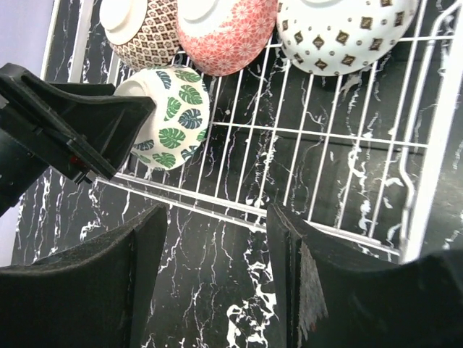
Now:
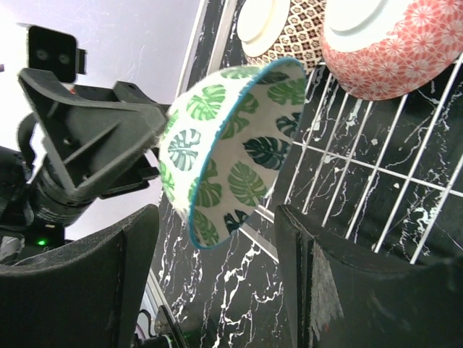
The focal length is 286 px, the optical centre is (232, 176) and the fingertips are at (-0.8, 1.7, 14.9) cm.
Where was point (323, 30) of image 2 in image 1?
[177, 22]
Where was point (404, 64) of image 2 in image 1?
[237, 46]
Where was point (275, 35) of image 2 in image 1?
[138, 26]
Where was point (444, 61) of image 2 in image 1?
[260, 45]
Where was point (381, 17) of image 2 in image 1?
[217, 11]
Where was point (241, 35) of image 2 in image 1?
[105, 23]
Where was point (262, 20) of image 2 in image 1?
[124, 12]
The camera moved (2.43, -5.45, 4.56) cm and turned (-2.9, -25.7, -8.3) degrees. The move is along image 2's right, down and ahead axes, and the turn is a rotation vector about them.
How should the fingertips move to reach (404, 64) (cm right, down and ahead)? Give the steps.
Same point in image 1: (237, 46)
Lens distortion: small
Without the rotation = (237, 46) rotated by (2.9, 25.7, 8.3) degrees = (402, 21)
Parallax in y = 21 - 64 = -43 px
Pixels from centre = 21 - 176 = -155 px
Depth = (focal length * move down - pixels from centre * move ahead) / parallax = (286 * (-5.45) - (-155) * 4.56) / (-43) = (-1558.7 - (-706.8)) / (-43) = -851.9 / (-43) = 19.8 cm
Right of the camera ~ 12.1 cm
Down from the camera ~ -7.8 cm
From the fingertips = (right, down, depth) - fingertips = (12.1, -7.8, 19.8) - (-0.8, 1.7, 14.9) = (12.9, -9.5, 4.9) cm
Is that point where the fingertips would close? no
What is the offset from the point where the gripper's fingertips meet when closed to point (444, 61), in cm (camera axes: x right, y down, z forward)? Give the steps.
Same point in image 1: (260, 45)
Lens distortion: small
Without the rotation = (260, 45) rotated by (2.9, 25.7, 8.3) degrees = (435, 18)
Parallax in y = 18 - 61 = -43 px
Pixels from centre = 18 - 176 = -158 px
Depth = (focal length * move down - pixels from centre * move ahead) / parallax = (286 * (-5.45) - (-158) * 4.56) / (-43) = (-1558.7 - (-720.48)) / (-43) = -838.22 / (-43) = 19.5 cm
Right of the camera ~ 14.7 cm
Down from the camera ~ -8.0 cm
From the fingertips = (right, down, depth) - fingertips = (14.7, -8.0, 19.5) - (-0.8, 1.7, 14.9) = (15.5, -9.7, 4.6) cm
Is that point where the fingertips would close? no
